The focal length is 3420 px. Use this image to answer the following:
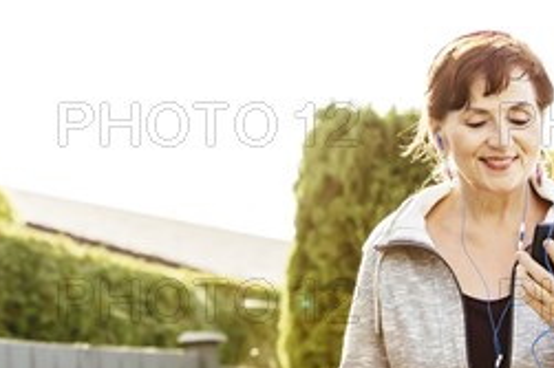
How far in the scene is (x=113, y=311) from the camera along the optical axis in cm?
2101

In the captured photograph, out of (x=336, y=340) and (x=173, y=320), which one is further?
(x=173, y=320)

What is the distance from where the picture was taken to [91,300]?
20624 mm

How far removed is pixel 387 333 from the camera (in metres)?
6.83

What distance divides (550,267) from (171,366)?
10305 mm

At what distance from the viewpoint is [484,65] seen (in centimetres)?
651

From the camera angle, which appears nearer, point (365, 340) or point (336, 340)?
point (365, 340)

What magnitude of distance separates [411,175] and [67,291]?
465 centimetres

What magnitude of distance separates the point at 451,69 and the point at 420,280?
1.55ft

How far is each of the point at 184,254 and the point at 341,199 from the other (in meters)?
35.6

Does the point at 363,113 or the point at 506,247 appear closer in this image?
the point at 506,247

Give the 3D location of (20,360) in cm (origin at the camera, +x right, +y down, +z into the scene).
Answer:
(-109, 75, 1455)

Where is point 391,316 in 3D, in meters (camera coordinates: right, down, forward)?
(0.23, 0.26, 6.82)

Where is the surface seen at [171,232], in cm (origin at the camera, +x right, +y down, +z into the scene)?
(-173, 79, 5587)

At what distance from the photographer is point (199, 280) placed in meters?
23.9

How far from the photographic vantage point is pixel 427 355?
21.8 feet

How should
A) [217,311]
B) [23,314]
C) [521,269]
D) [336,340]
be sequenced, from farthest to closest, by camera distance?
[217,311]
[23,314]
[336,340]
[521,269]

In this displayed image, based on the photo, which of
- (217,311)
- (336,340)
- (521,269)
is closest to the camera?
(521,269)

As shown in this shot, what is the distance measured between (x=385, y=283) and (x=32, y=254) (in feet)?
42.9

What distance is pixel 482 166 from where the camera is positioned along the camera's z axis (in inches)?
259

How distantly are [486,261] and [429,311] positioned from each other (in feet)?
0.51

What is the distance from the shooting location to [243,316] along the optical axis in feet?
76.5

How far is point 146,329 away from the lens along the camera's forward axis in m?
21.7
